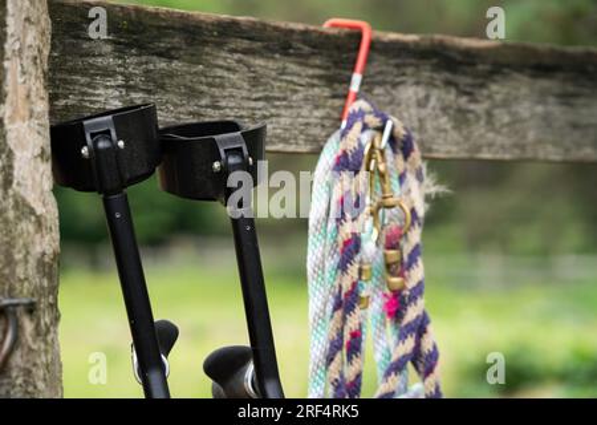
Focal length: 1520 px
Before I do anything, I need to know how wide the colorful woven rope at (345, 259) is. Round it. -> 11 centimetres.
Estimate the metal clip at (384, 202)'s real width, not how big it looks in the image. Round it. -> 3 centimetres.
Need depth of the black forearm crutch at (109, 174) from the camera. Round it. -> 127 centimetres.
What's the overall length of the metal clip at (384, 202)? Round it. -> 16 centimetres.
